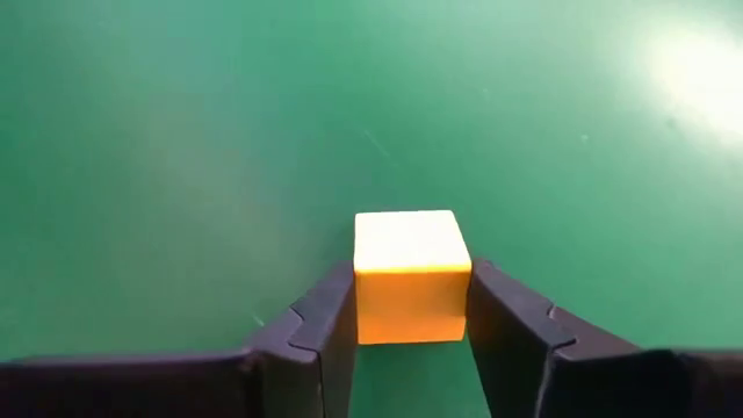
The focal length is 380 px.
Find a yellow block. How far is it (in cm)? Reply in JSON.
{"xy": [411, 276], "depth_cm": 9.5}
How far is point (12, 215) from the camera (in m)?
0.117
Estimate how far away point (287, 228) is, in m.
0.121
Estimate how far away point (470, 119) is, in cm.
13.5
